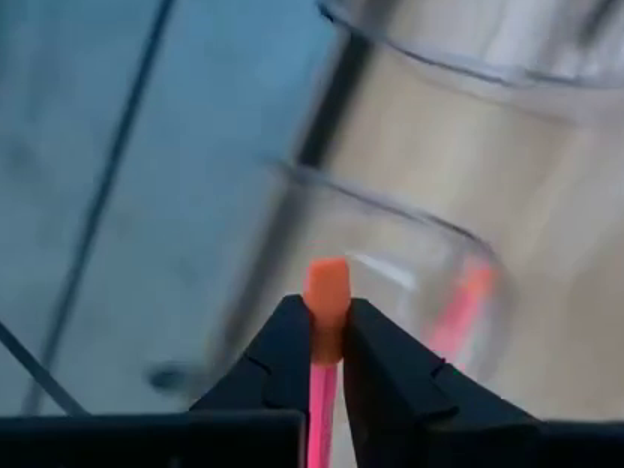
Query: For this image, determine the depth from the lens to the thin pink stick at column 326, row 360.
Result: It's about 7.5 cm away.
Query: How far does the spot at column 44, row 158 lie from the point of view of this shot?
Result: The depth is 206.8 cm.
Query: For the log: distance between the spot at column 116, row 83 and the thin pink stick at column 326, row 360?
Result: They're about 205.2 cm apart.
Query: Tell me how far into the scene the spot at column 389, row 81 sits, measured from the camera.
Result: I'd say 35.9 cm.
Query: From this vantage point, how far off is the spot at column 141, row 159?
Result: 177.5 cm.
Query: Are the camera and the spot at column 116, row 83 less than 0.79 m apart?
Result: No
